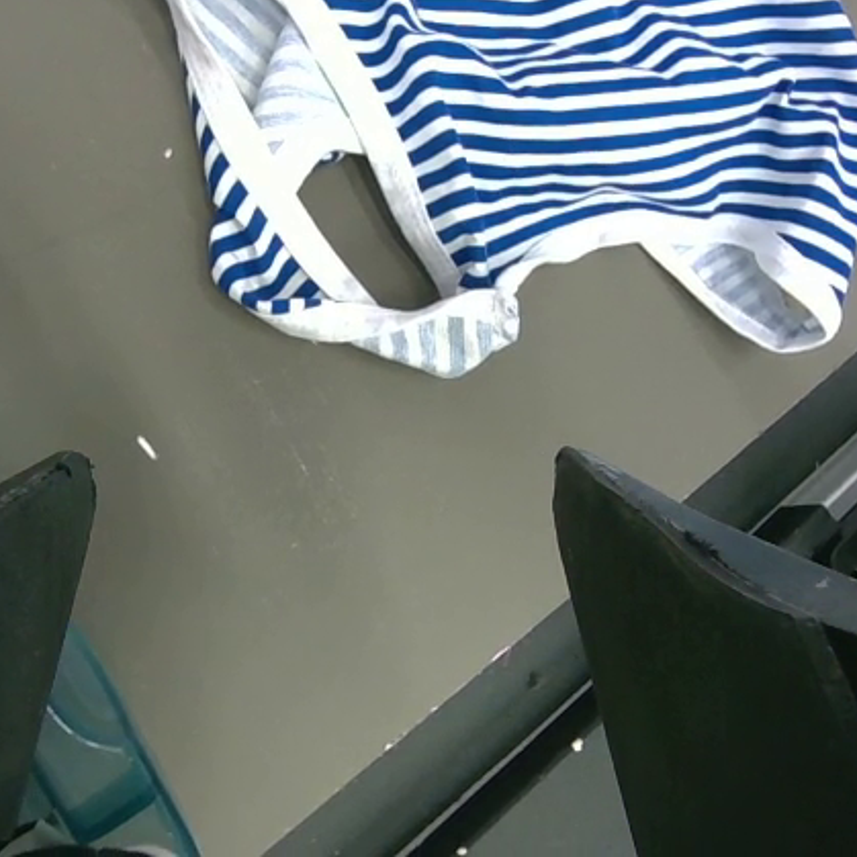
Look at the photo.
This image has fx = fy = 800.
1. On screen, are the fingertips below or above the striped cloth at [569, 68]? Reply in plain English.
In the 2D image, the fingertips are below the striped cloth at [569, 68].
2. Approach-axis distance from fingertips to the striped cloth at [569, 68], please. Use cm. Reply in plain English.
Looks like 17.0 cm.
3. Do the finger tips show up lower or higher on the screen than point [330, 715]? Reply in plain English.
The finger tips are higher in the 2D image.
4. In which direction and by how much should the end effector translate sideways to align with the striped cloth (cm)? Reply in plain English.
8.4 cm to the right, more or less.
